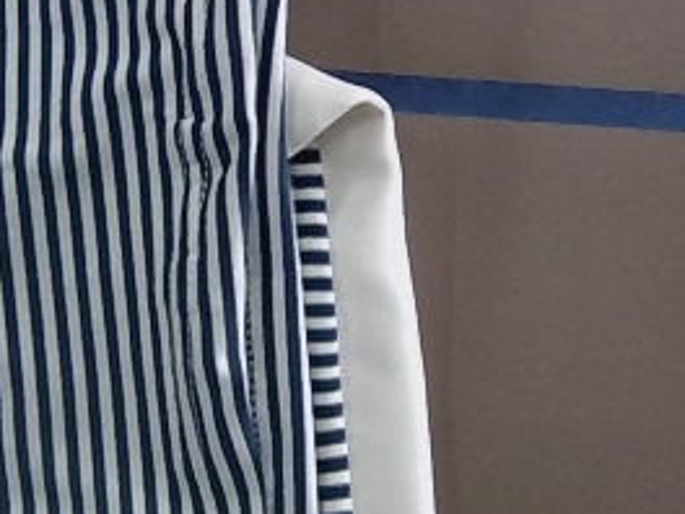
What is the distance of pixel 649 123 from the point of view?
0.31m

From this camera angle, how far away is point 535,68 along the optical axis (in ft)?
1.01

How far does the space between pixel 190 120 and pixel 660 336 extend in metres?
0.13

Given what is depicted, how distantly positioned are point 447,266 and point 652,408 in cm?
6.3

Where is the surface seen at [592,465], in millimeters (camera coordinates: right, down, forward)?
(64, 53, 312)

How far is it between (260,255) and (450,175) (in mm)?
54

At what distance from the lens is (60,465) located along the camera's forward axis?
30.3cm

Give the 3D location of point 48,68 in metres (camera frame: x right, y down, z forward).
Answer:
(-0.073, -0.047, 0.295)

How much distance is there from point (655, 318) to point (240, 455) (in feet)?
0.36

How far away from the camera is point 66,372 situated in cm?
30.3

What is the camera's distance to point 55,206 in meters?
0.30

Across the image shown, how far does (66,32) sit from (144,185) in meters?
0.04

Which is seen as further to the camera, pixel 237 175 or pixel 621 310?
pixel 621 310

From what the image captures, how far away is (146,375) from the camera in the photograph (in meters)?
0.30

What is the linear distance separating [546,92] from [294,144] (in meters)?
0.07

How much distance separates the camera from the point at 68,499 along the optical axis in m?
0.30

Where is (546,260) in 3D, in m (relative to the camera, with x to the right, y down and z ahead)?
(0.052, 0.001, 0.309)

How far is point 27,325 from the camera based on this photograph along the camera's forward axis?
301 mm

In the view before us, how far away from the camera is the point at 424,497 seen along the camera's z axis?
0.996 ft
